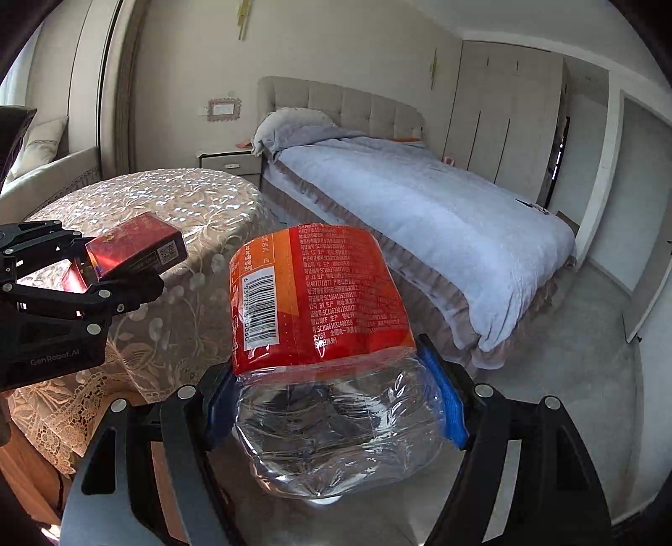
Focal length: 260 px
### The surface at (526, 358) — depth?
The camera is 88.0 centimetres from the surface at (526, 358).

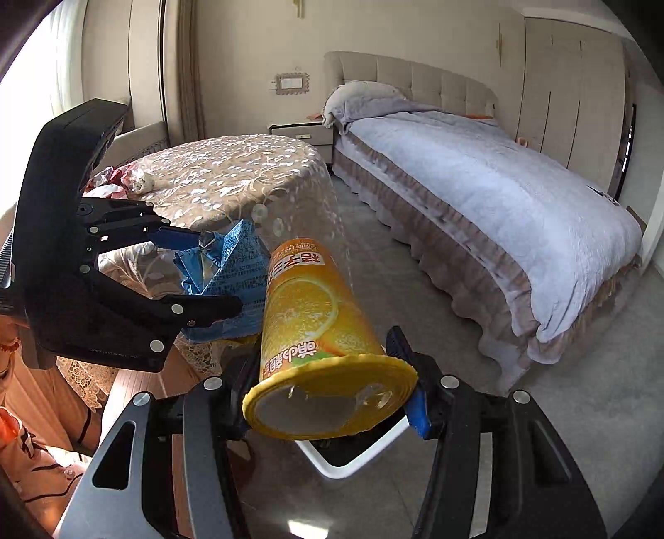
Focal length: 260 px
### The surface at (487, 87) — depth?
The camera is 185.1 centimetres from the surface at (487, 87).

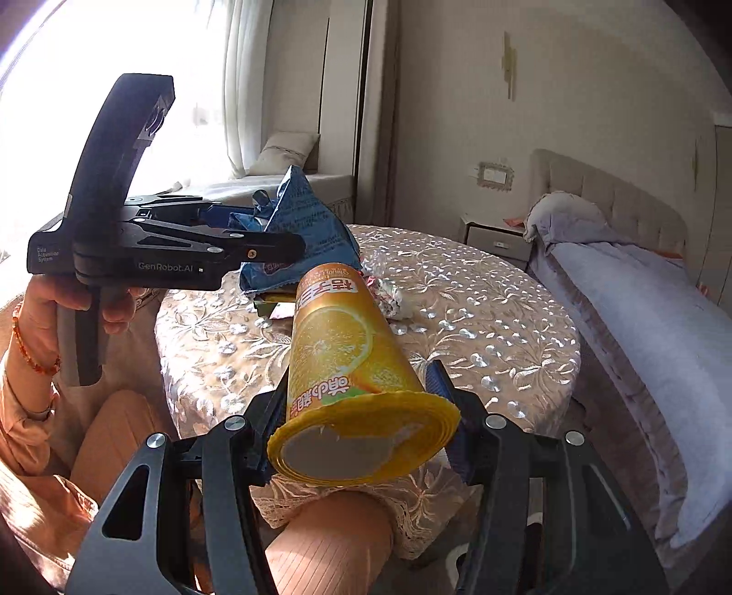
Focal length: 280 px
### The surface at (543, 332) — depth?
The camera is 36.7 centimetres from the surface at (543, 332).

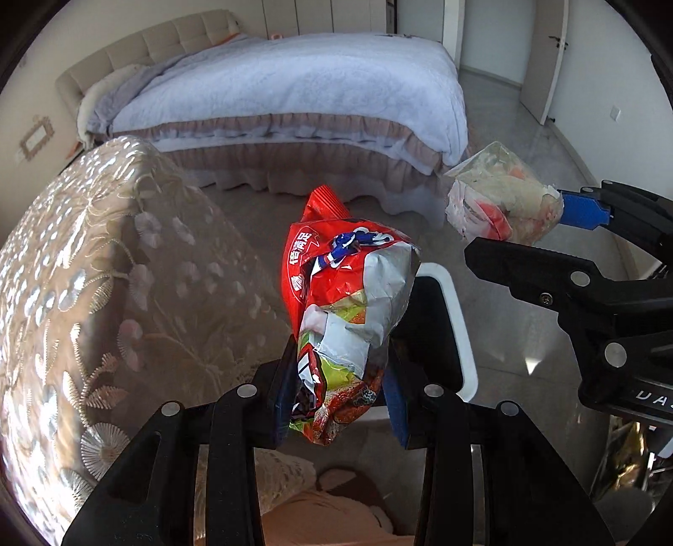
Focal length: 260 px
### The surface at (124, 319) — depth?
The camera is 8.0 centimetres from the surface at (124, 319).

